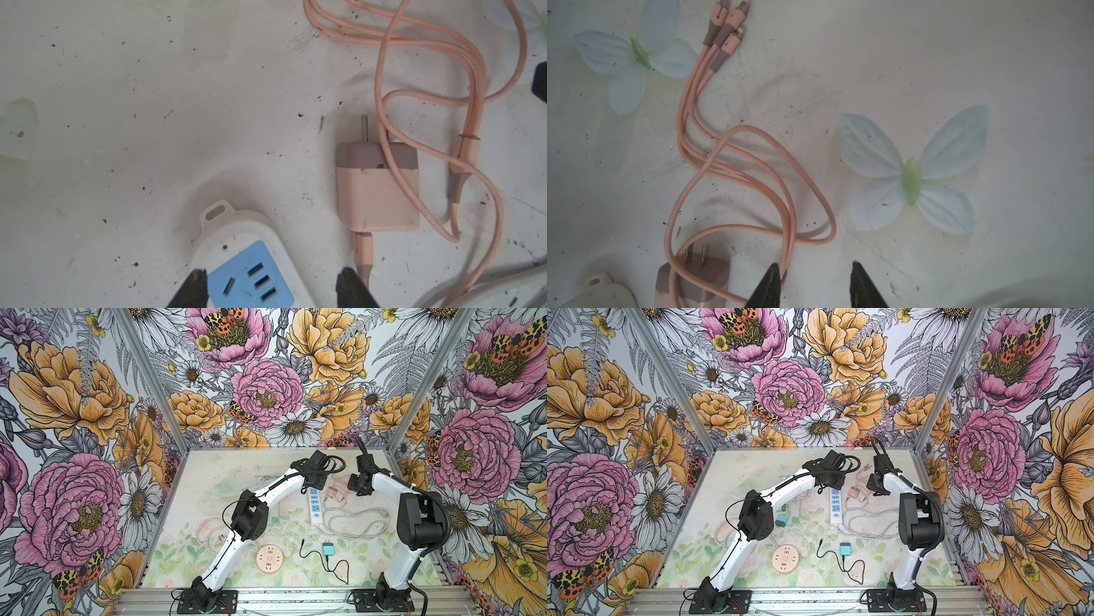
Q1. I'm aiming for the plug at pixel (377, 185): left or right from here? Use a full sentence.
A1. Aligning the TCP with the plug at pixel (377, 185) requires a shift to the right.

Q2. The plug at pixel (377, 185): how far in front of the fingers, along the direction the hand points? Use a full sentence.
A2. The fingertips would draw level with the plug at pixel (377, 185) after a forward move of 0.067 m.

